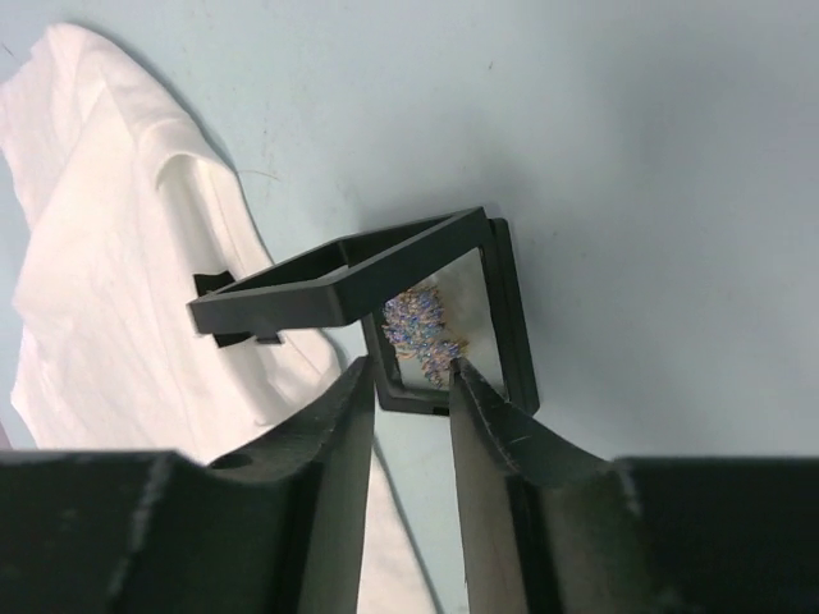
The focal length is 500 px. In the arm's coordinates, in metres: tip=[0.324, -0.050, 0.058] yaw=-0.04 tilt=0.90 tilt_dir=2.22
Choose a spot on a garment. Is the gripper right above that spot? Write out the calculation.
Garment: pixel (135, 210)
Where the gripper would land: (477, 338)
Offset right in the image ≈ -0.256 m
Offset up in the image ≈ 0.041 m
Image right, in the arm's axes = (cos(yaw), sin(yaw)) = (cos(-0.04), sin(-0.04)) = (0.999, -0.040)
Image up, in the arm's axes = (-sin(yaw), cos(yaw)) = (0.040, 0.999)
Move = offset right × image right + offset up × image up = -0.256 × (0.999, -0.040) + 0.041 × (0.040, 0.999) = (-0.254, 0.051) m
Target = tip + move = (0.324, -0.050) + (-0.254, 0.051) = (0.070, 0.001) m
Distance to move = √((-0.254)² + 0.051²) = 0.259 m
Lined up (within 0.02 m)? 0.259 ≥ 0.02, so no
